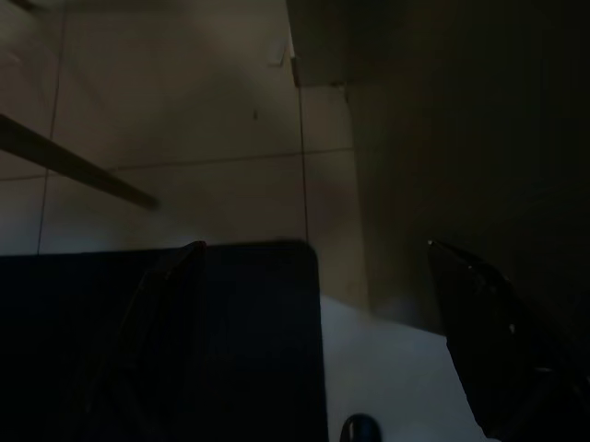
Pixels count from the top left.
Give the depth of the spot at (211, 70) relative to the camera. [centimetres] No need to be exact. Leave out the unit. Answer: 85
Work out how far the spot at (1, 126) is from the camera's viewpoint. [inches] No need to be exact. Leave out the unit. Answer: 17
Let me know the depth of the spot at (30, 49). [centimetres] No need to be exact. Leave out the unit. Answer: 88
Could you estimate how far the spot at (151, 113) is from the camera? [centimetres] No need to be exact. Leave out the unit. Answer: 84
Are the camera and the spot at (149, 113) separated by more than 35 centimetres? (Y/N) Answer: Y.
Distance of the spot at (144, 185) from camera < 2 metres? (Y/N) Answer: Y.
